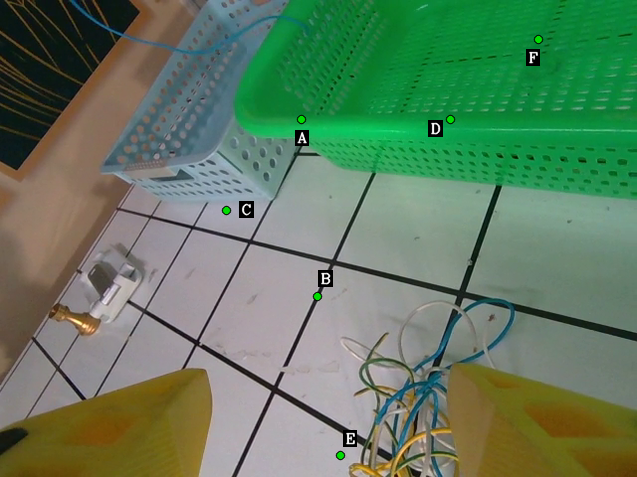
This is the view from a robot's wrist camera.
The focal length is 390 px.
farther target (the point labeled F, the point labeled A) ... the point labeled F
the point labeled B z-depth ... 291 mm
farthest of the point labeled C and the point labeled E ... the point labeled C
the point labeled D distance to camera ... 171 mm
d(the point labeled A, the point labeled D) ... 95 mm
